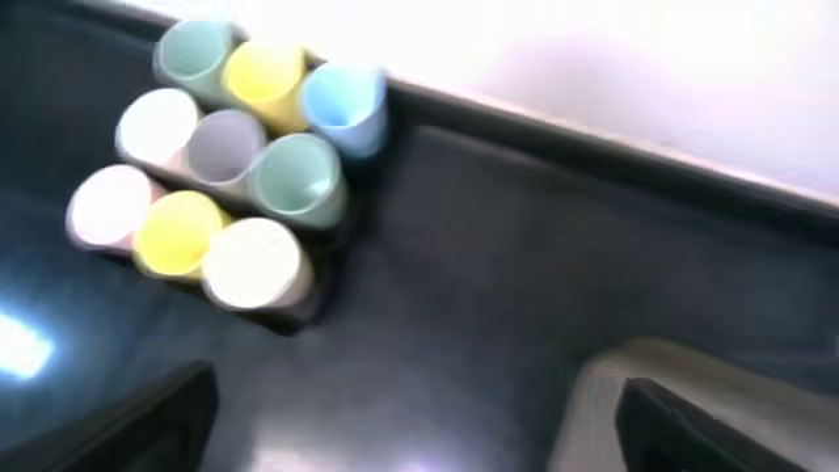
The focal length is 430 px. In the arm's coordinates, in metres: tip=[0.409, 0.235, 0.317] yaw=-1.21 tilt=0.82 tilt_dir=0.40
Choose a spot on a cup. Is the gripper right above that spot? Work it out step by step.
Cup: pixel (345, 91)
Where the gripper would land: (459, 343)
Error right in the picture ≈ -0.097 m
Error up in the picture ≈ 0.217 m
Picture right, in the arm's axes = (cos(yaw), sin(yaw)) = (cos(-1.21), sin(-1.21)) = (0.353, -0.936)
Picture up, in the arm's axes = (-sin(yaw), cos(yaw)) = (0.936, 0.353)
Move = error right × picture right + error up × picture up = -0.097 × (0.353, -0.936) + 0.217 × (0.936, 0.353) = (0.169, 0.167) m
New position = tip + move = (0.409, 0.235) + (0.169, 0.167) = (0.578, 0.402) m
Distance to move = √(0.169² + 0.167²) = 0.238 m
Lined up (within 0.02 m)? 0.238 ≥ 0.02, so no
